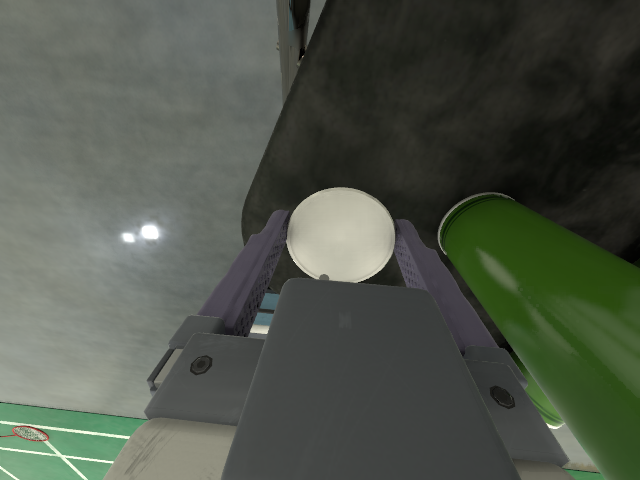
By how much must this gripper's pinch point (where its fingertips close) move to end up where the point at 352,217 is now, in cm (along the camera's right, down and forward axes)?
(0.6, -0.4, -1.9)

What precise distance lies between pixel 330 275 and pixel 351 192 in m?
0.062

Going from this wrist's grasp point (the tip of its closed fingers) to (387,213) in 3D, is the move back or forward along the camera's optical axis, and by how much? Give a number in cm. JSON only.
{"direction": "back", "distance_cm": 2.3}

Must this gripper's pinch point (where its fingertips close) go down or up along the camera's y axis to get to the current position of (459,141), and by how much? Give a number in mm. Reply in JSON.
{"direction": "up", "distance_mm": 67}

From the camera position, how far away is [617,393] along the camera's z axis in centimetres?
8.2

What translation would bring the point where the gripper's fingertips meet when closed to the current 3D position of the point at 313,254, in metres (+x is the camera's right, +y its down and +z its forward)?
(-0.019, 0.020, -0.004)

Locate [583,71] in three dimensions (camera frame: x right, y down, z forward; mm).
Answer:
(177, -113, 162)

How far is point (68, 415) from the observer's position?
149.5 centimetres

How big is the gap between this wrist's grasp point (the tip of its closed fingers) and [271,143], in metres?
0.098

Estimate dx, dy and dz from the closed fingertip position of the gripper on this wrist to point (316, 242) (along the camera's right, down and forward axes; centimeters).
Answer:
(-1.7, 1.1, -0.9)

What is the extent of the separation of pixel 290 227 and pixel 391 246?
0.215 ft

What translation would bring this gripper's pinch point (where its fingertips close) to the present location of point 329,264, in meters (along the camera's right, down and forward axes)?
(-0.008, 0.027, -0.001)

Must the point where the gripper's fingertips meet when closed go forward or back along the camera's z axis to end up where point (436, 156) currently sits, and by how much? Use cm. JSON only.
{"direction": "forward", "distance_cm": 2.7}

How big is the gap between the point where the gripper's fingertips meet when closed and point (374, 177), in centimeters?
6.7

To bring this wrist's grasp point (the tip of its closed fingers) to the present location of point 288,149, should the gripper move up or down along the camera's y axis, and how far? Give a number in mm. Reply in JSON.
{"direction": "up", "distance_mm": 65}

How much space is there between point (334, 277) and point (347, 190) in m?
0.064

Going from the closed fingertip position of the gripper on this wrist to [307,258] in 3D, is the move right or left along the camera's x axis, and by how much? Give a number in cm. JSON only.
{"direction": "left", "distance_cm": 2.3}

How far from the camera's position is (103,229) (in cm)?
81.1

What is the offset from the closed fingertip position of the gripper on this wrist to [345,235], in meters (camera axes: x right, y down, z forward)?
(0.002, 0.007, -0.013)

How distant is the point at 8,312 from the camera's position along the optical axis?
1062 mm
